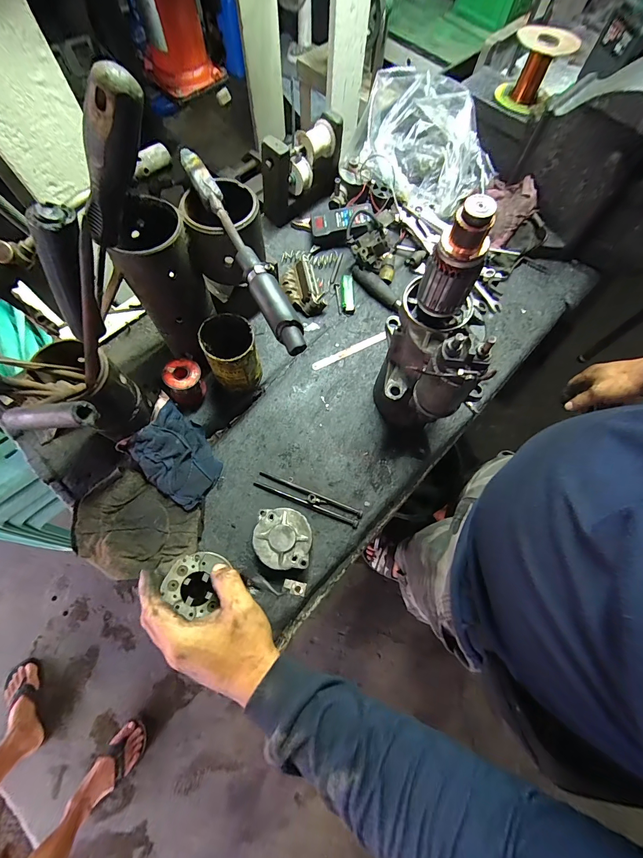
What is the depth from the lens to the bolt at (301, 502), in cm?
49.9
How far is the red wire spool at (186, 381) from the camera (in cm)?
52.3
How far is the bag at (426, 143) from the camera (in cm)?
66.2
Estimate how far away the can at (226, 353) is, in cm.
51.1
